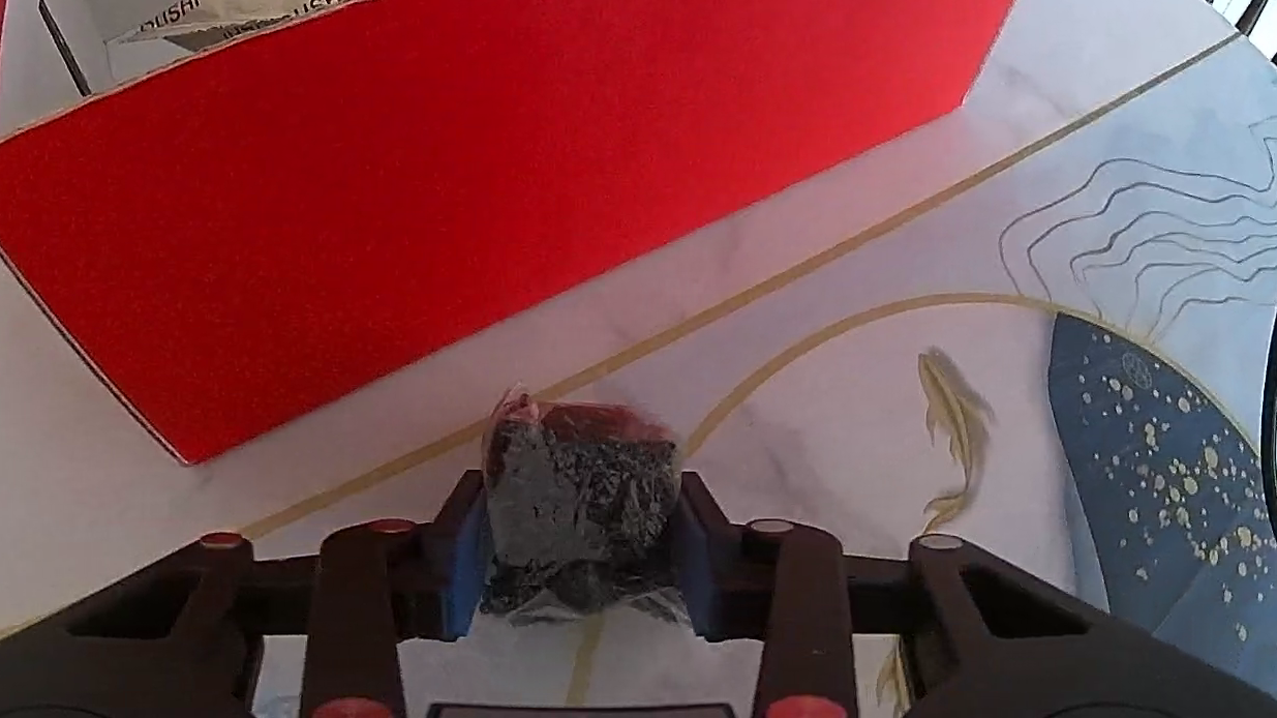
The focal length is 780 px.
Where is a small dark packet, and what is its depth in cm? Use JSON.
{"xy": [579, 516], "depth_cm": 13.3}
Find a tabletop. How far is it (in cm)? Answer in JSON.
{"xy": [796, 278], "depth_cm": 21.1}
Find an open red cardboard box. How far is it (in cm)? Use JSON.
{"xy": [486, 133], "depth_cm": 13.6}
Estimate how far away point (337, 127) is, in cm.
11.6
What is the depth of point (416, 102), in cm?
12.1
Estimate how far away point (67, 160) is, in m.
0.091
